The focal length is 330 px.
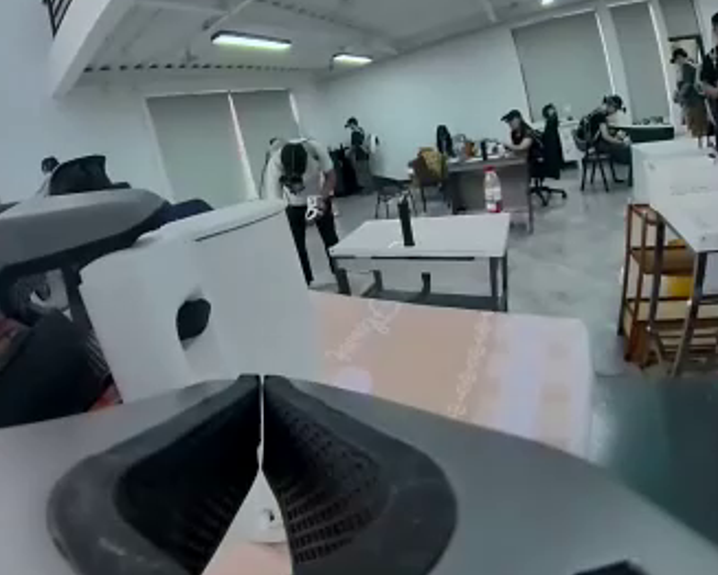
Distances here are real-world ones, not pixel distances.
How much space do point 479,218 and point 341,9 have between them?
3.615 metres

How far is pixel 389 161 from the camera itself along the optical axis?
589.7 cm

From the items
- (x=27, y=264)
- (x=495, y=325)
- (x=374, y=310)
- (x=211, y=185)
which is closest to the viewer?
(x=27, y=264)

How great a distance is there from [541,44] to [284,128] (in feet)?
14.947

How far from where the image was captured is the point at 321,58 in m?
4.761

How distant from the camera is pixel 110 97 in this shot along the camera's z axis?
9.183 feet

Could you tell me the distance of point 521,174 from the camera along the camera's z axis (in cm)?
316.0

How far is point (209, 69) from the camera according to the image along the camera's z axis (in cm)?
387.1

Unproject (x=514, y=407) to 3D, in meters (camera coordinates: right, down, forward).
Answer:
(0.164, 0.126, 0.352)

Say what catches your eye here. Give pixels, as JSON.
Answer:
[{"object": "kettle", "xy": [205, 299]}]

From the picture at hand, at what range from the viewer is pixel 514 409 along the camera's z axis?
34.9 cm

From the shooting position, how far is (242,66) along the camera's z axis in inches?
168.02

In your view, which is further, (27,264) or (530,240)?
(530,240)

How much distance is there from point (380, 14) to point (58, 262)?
16.934 feet

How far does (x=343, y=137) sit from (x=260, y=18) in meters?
3.155

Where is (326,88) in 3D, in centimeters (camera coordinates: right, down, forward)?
(-45.8, -367.3, 549.8)

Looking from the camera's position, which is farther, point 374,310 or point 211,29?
point 211,29

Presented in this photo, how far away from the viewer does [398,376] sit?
0.429 m
